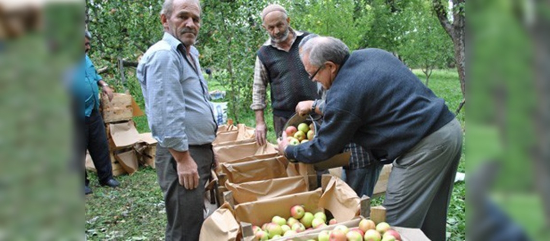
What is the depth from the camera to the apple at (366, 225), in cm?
201.8
